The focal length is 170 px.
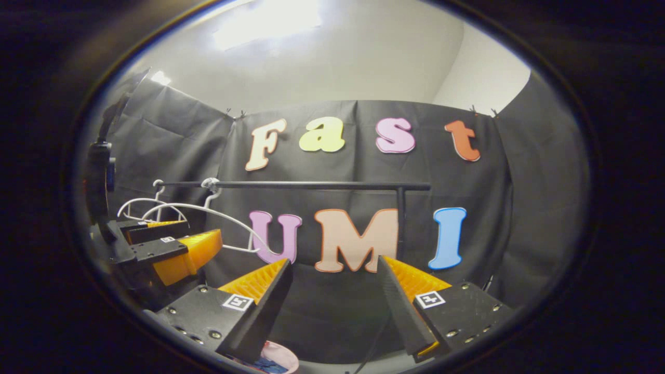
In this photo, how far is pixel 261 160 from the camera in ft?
2.724

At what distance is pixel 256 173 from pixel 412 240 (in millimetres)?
826

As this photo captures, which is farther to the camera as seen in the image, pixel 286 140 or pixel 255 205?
pixel 286 140

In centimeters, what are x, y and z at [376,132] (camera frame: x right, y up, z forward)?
(21.7, 33.7, 77.5)

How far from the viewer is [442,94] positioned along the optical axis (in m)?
1.359

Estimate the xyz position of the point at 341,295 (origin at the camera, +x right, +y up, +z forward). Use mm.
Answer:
(32, -478, 550)

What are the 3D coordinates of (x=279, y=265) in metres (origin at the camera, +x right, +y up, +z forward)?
(-0.047, -0.074, 0.127)

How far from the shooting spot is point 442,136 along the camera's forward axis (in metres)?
0.699

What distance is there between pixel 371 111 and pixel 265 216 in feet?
2.785

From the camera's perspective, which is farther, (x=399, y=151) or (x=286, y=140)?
(x=286, y=140)

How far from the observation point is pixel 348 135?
2.578 ft

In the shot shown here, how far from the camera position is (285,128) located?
89.2 centimetres

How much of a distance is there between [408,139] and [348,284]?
794mm

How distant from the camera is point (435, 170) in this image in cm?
64.8

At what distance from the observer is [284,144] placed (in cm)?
84.2

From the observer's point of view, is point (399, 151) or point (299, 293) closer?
point (299, 293)

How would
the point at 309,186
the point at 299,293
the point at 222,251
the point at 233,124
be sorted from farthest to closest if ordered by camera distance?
the point at 233,124
the point at 222,251
the point at 299,293
the point at 309,186

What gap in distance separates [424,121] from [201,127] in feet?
4.427

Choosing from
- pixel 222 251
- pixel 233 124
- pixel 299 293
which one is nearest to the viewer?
pixel 299 293

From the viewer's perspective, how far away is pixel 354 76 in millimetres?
1420

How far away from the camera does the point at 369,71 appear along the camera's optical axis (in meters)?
1.363

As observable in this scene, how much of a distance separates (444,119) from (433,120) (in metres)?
0.085

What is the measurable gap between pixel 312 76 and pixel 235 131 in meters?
1.061
